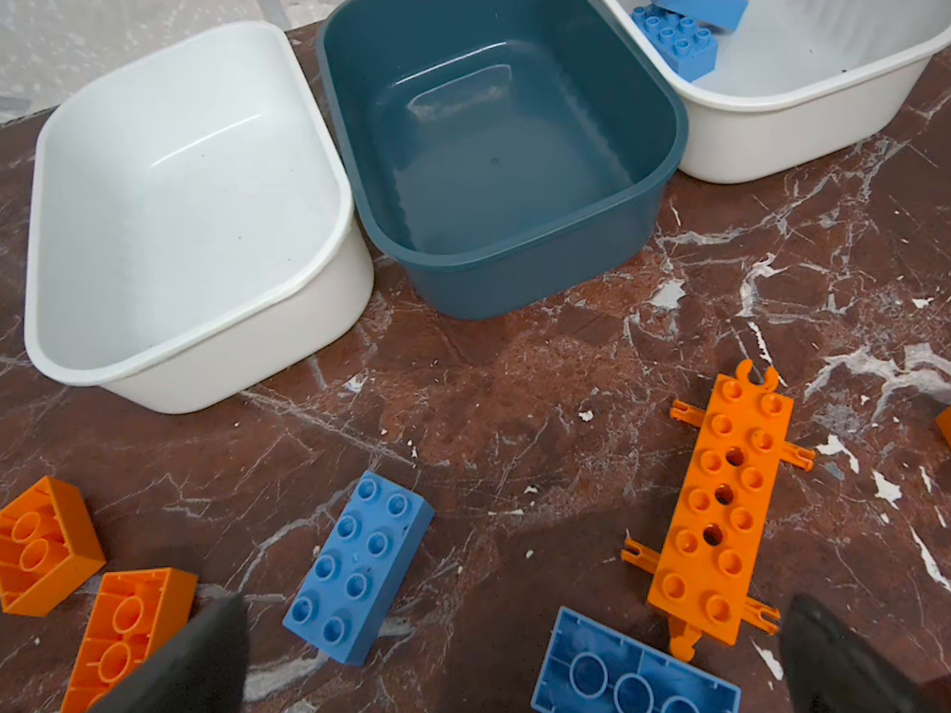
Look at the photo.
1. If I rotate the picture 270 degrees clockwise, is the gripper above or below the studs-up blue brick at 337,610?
Above.
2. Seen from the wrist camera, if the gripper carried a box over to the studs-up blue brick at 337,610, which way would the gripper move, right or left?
Left.
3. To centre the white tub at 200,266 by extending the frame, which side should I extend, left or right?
Left.
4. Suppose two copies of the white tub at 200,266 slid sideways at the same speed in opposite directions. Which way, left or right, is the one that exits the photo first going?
Left.
